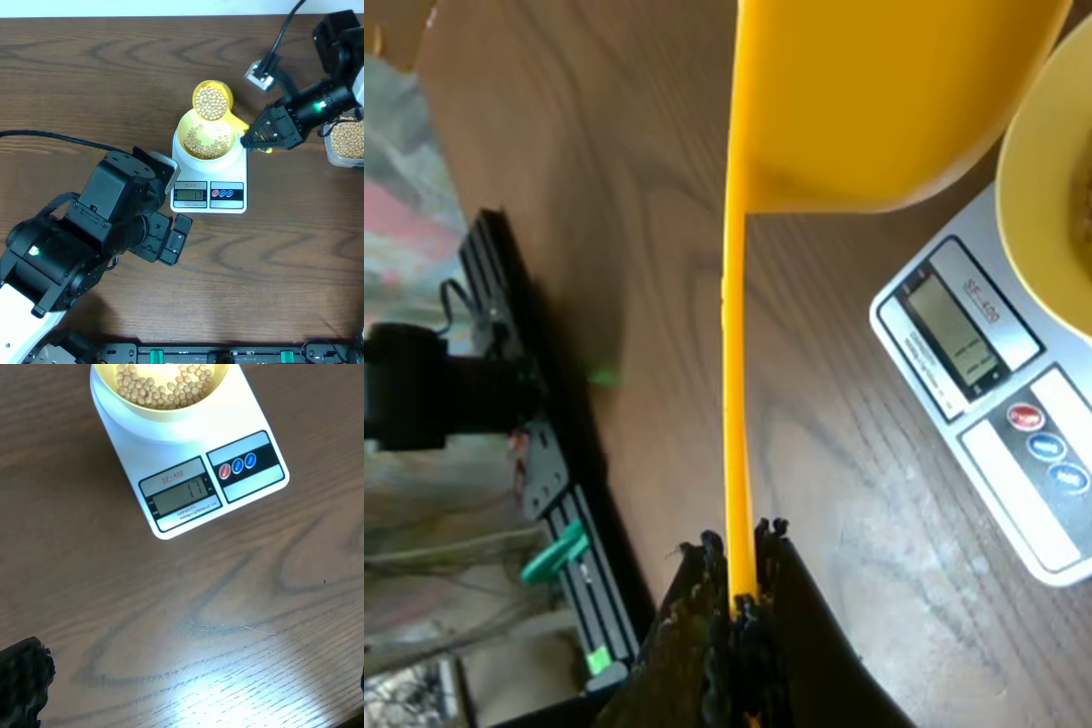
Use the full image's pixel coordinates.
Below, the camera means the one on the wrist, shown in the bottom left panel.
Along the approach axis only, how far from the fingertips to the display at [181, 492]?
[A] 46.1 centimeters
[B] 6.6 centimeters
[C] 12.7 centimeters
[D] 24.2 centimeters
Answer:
[D]
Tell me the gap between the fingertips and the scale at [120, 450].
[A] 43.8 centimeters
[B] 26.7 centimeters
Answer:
[B]
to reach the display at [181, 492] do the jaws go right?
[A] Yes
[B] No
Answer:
[B]
